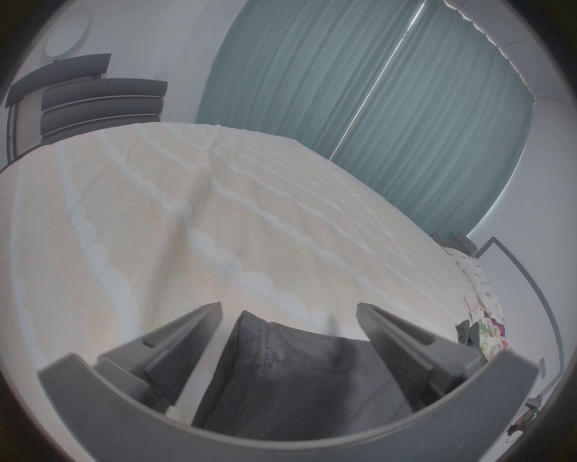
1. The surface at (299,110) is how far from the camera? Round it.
About 115 cm.
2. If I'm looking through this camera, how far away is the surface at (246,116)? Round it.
About 130 cm.
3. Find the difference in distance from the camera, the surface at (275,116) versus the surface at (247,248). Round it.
About 110 cm.
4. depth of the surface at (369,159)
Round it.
About 117 cm.
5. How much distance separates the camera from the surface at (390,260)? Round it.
About 25 cm.
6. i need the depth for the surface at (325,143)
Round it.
About 122 cm.
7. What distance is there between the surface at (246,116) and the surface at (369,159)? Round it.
About 124 cm.
